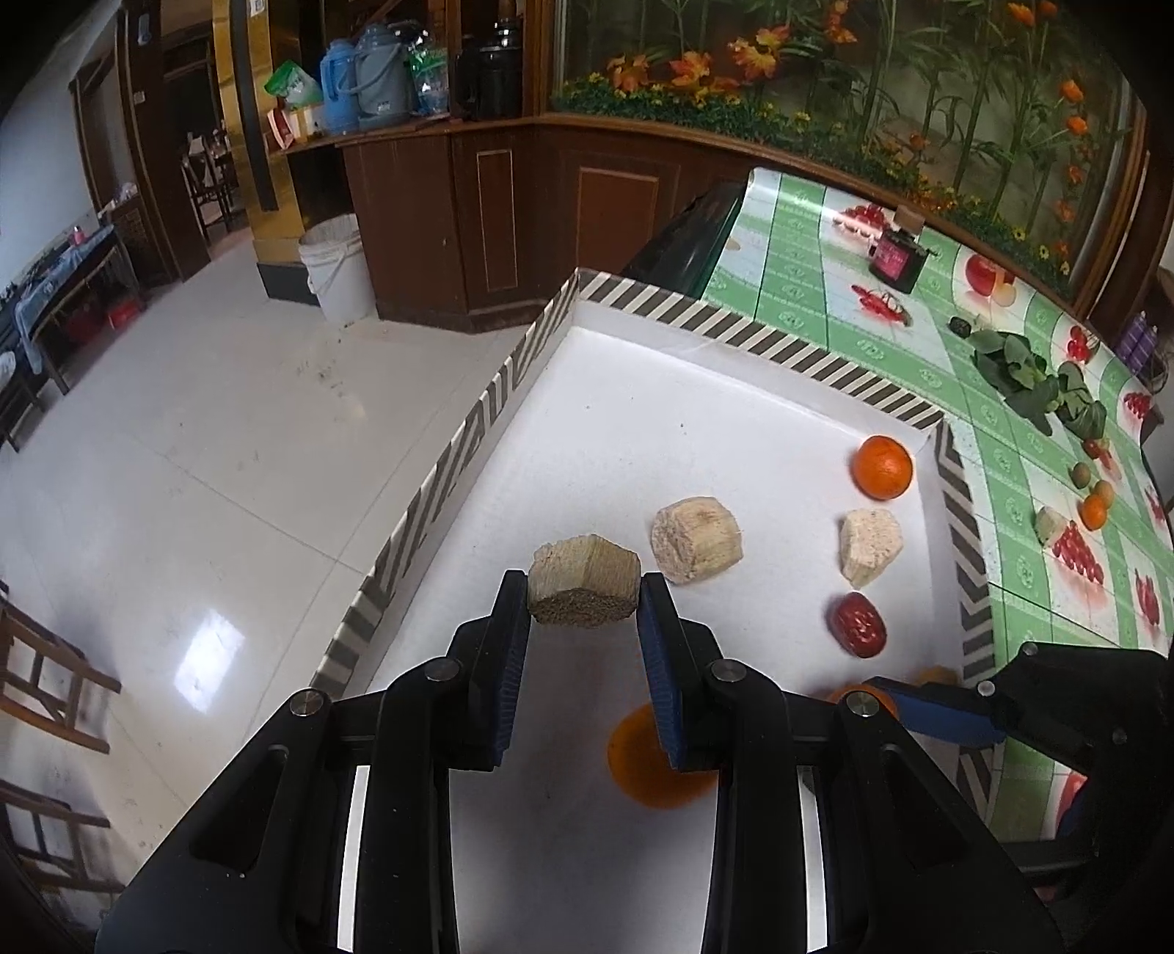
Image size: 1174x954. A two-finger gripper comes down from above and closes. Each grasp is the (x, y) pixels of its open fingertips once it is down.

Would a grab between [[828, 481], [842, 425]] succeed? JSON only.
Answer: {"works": false, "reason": "slips"}

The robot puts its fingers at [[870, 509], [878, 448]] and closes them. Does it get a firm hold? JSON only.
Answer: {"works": true}

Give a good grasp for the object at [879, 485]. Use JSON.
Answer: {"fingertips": [[835, 440], [913, 514]]}

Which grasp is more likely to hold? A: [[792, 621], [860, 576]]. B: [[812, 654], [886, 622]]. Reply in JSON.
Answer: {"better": "B", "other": "slips"}

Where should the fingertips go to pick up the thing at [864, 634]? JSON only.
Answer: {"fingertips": [[809, 673], [882, 595]]}

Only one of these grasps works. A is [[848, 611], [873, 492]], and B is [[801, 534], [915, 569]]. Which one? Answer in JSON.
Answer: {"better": "B", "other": "blocked"}

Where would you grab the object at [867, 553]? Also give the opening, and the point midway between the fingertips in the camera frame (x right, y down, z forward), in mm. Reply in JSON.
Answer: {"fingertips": [[822, 539], [900, 561]], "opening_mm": 47, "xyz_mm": [124, 32, 170]}

